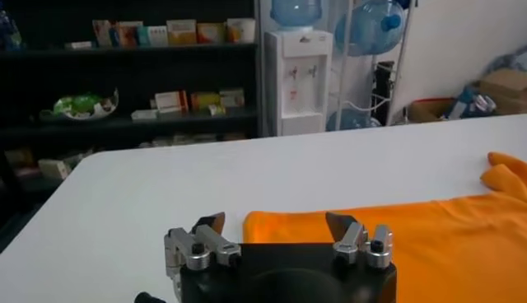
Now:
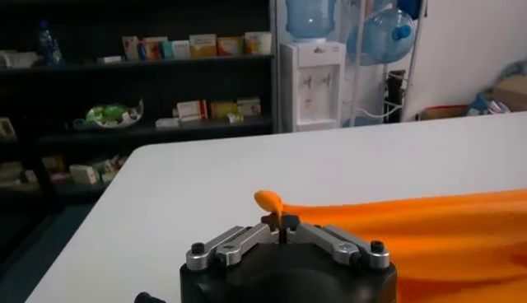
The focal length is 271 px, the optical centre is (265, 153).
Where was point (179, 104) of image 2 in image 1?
[157, 95]
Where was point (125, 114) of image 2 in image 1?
[97, 105]
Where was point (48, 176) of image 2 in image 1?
[12, 172]
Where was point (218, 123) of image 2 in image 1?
[199, 115]
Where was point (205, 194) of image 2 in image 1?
[157, 221]
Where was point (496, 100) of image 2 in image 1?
[482, 94]
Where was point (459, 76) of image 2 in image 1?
[447, 68]
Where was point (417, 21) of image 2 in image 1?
[408, 11]
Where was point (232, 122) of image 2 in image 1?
[214, 114]
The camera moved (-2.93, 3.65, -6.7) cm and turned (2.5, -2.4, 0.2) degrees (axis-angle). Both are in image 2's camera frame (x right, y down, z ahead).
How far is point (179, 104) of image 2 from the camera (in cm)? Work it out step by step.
In image 1: (157, 95)
Lens distortion: small
Corrected for the turn = (157, 95) rotated by (-2.5, 2.4, -0.2) degrees = (171, 108)
Parallax in x = 171 - 179 = -8 px, too small to triangulate
Estimated depth: about 166.9 cm
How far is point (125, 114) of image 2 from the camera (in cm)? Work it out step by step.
In image 1: (97, 105)
Lens distortion: small
Corrected for the turn = (97, 105) rotated by (-2.5, 2.4, -0.2) degrees = (113, 119)
Parallax in x = 113 - 125 = -12 px
Pixels from centre = 113 - 265 = -152 px
Depth = (focal length * move right - pixels from centre * move ahead) / parallax = (271 * (-2.93) - (-152) * (-6.7)) / (-12) = (-794.03 - 1018.4) / (-12) = -1812.43 / (-12) = 151.0 cm
